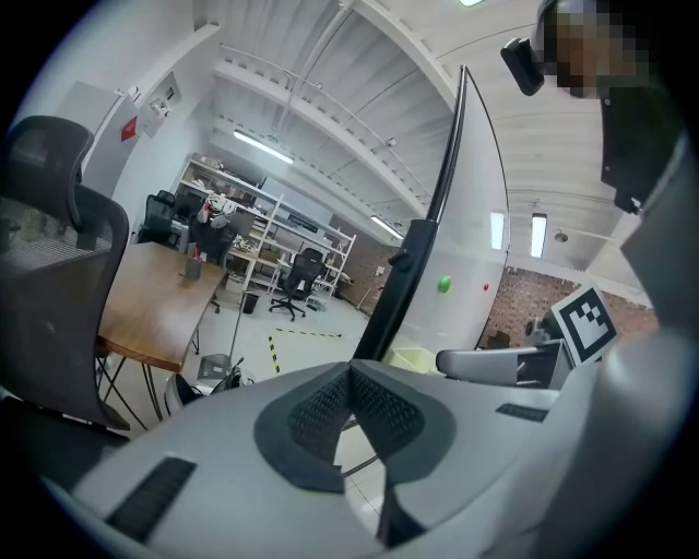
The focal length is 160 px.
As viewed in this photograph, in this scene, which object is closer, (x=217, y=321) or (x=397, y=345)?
(x=397, y=345)

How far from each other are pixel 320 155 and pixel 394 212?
2.65 metres

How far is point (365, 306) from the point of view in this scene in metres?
6.15

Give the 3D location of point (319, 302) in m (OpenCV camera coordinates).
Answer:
(-0.952, 0.784, 4.835)

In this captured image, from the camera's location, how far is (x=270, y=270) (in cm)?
498.3

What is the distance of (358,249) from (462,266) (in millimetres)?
6723

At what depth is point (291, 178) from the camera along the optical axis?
4048 mm

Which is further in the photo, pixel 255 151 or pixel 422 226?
pixel 255 151

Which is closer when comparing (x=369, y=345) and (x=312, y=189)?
(x=369, y=345)

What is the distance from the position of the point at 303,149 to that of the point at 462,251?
4.23 meters

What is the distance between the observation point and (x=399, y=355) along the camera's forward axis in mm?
229

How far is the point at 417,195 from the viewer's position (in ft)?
11.14

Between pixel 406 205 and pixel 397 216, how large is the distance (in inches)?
36.07

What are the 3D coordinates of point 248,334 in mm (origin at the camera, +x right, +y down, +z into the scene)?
(-1317, 743, 1854)

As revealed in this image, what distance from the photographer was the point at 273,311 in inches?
113.04

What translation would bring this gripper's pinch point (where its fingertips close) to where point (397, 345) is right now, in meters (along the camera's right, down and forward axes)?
(0.064, 0.055, 0.134)

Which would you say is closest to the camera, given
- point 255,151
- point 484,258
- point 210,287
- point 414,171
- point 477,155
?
point 477,155

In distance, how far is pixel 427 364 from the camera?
31.2cm

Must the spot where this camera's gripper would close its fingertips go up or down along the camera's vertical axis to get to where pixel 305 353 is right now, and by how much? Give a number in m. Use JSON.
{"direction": "down", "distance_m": 0.996}

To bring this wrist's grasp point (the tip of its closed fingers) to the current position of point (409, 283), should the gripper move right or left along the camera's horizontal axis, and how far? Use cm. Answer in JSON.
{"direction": "right", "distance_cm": 6.7}

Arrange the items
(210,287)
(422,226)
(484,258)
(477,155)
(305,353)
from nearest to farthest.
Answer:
1. (422,226)
2. (477,155)
3. (484,258)
4. (210,287)
5. (305,353)

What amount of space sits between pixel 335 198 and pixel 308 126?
2460 mm

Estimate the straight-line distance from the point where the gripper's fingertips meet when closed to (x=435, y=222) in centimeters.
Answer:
18.6

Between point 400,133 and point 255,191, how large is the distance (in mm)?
3220

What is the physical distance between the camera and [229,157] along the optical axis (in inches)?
141.03

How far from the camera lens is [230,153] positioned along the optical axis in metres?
3.15

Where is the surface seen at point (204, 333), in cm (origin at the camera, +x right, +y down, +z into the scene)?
(-161.9, 63.0, 141.8)
